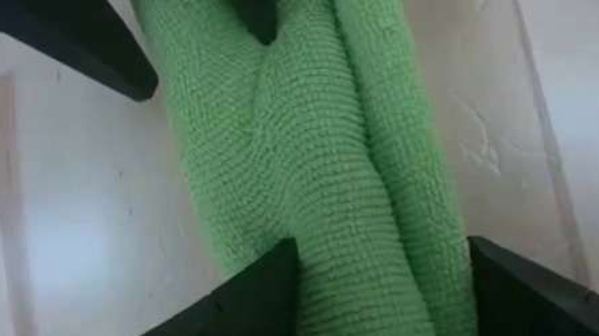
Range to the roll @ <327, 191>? ~0.094 m
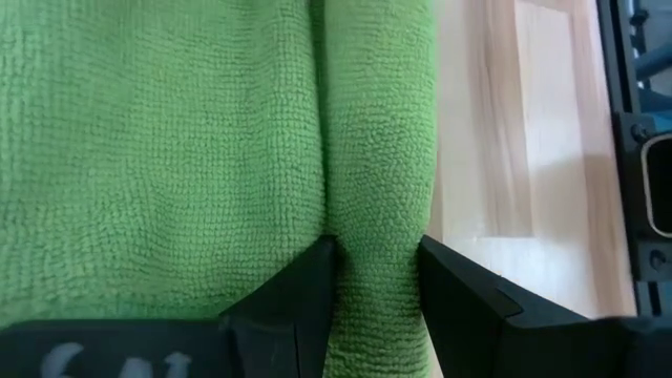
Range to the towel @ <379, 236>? ~0.099 m
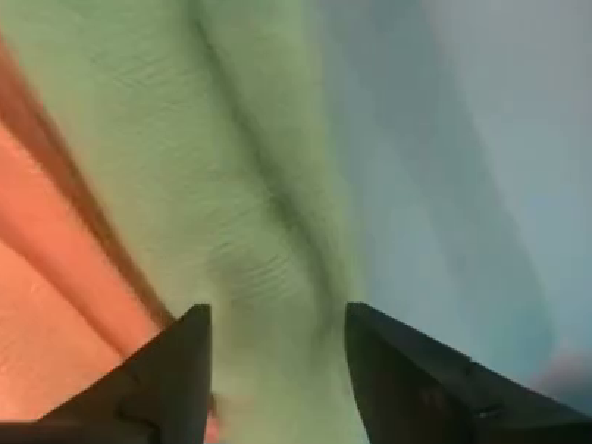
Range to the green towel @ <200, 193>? ~0.117 m
